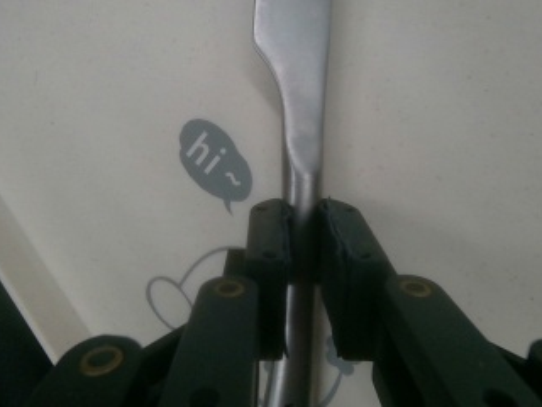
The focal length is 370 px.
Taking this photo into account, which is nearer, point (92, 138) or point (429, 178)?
point (429, 178)

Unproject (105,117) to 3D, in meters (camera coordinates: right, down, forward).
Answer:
(-0.058, -0.030, 0.130)

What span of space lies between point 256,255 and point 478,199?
68 mm

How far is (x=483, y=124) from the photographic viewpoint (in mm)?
101

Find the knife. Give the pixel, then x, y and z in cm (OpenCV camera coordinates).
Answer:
(295, 102), at (0.6, -2.4, 8.9)

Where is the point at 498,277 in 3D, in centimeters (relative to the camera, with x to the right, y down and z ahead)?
(6.2, 2.0, 10.0)

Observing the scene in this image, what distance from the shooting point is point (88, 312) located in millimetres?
133

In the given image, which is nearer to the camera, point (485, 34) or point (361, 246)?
point (361, 246)

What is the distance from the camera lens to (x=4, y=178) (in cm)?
14.1

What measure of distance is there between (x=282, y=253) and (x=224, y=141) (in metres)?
0.058

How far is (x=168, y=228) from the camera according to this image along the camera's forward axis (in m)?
0.124

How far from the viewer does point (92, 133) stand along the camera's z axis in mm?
131

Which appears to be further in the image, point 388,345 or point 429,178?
point 429,178

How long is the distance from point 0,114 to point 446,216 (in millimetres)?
163

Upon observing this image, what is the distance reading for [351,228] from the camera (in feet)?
0.262

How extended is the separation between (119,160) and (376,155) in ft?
0.284

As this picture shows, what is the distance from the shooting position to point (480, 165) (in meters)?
0.101

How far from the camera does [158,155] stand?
0.125m
